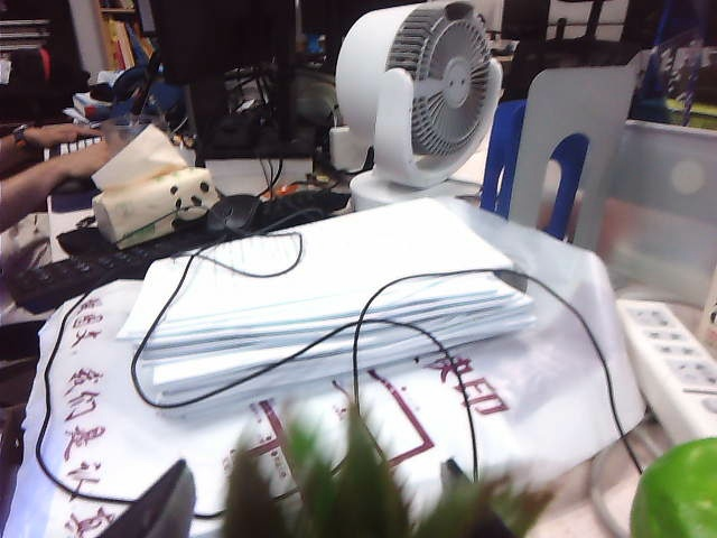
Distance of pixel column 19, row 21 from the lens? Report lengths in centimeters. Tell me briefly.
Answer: Seen from the camera, pixel column 19, row 21 lies at a depth of 218.2 cm.
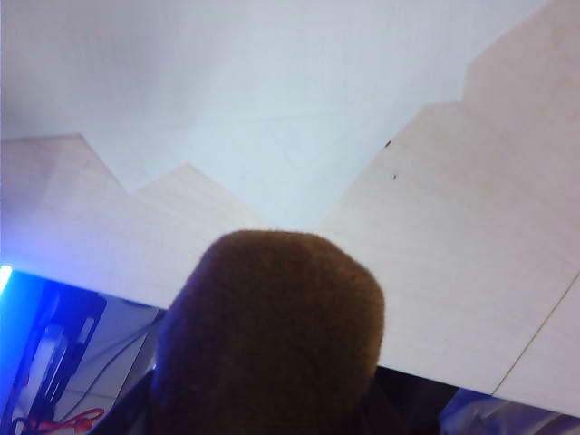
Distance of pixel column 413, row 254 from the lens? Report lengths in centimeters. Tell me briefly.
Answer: Seen from the camera, pixel column 413, row 254 lies at a depth of 29.5 cm.
